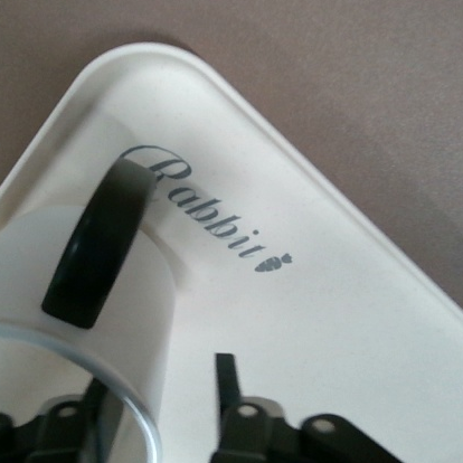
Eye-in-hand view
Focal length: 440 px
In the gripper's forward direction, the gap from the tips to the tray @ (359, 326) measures 45 mm.
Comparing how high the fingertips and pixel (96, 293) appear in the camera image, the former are lower.
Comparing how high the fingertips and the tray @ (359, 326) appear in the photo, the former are lower.
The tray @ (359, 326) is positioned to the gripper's right.
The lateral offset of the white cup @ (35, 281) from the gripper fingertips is 36 mm to the left.
